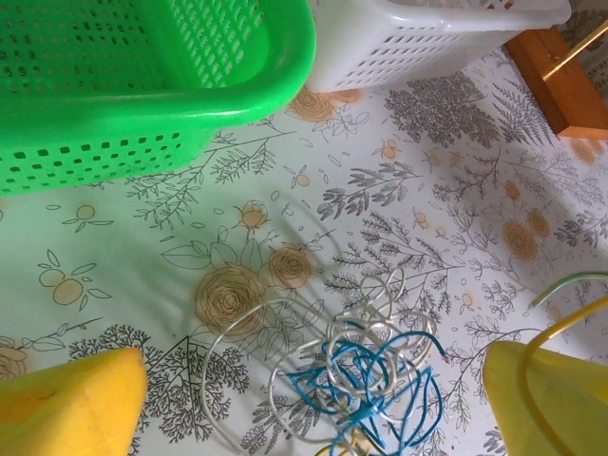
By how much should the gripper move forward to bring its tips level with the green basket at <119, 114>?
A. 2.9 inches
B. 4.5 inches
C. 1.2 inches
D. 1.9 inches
D. 1.9 inches
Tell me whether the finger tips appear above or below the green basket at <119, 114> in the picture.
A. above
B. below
B. below
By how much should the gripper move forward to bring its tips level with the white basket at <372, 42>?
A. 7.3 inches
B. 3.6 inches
A. 7.3 inches
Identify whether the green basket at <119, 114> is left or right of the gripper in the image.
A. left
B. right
A. left
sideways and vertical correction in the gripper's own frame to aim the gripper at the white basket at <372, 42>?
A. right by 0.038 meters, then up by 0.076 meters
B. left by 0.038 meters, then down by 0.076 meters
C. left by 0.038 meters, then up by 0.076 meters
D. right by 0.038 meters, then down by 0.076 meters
A. right by 0.038 meters, then up by 0.076 meters
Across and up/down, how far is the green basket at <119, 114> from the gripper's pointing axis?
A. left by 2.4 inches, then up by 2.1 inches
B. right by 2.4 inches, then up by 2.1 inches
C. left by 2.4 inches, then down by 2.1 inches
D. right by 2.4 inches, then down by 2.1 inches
A. left by 2.4 inches, then up by 2.1 inches
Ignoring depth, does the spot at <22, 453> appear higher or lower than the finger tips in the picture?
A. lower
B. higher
A. lower
